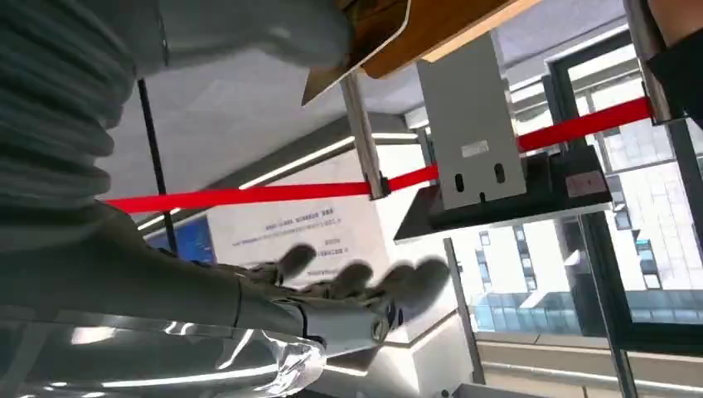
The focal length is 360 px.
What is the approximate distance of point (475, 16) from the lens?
0.419ft

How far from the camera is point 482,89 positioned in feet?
2.92
